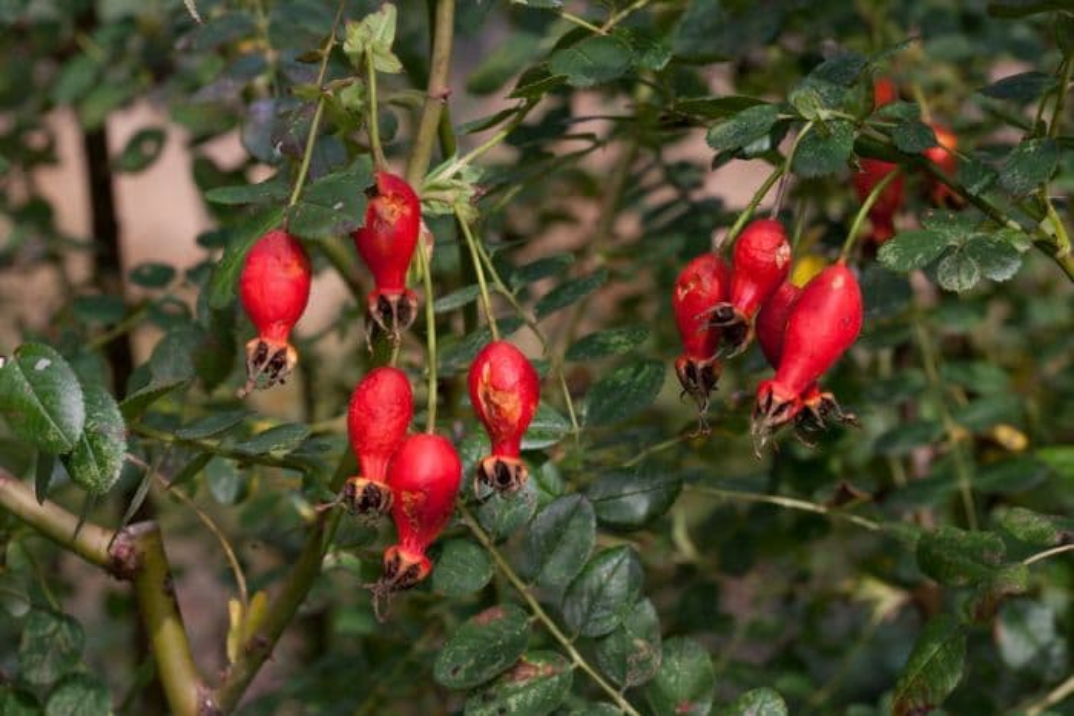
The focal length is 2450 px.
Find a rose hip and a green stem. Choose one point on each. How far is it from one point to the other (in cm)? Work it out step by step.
Rose hip: at (273, 305), depth: about 44.6 cm
Green stem: at (479, 275), depth: about 45.7 cm
Gap in the image plane: about 3.8 cm
Depth gap = 45.7 - 44.6 = 1.1 cm
Straight-line distance = sqrt(gap in the image plane^2 + depth gap^2) = sqrt(3.8^2 + 1.1^2) = 4.0 cm
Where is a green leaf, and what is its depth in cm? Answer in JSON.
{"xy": [98, 443], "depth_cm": 44.8}
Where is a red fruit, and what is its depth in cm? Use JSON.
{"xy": [810, 348], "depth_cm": 43.8}
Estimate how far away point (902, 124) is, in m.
0.456
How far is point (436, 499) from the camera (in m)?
0.442
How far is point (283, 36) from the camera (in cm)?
59.5
